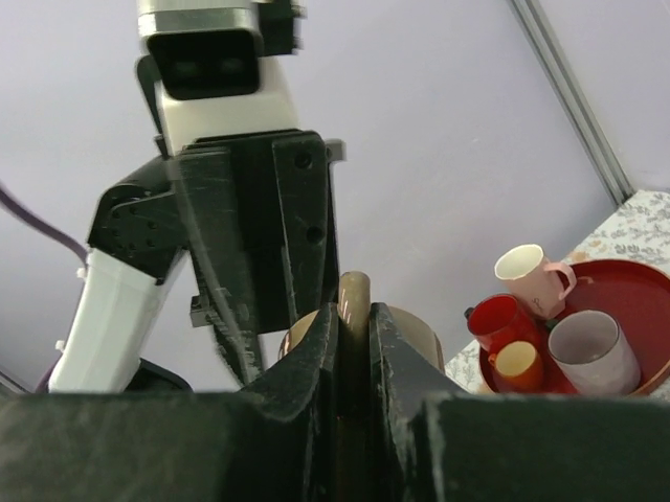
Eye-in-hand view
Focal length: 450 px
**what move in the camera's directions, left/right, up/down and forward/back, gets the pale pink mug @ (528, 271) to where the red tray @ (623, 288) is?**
Right: 14.5cm, down: 2.6cm and back: 1.1cm.

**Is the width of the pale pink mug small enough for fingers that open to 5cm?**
No.

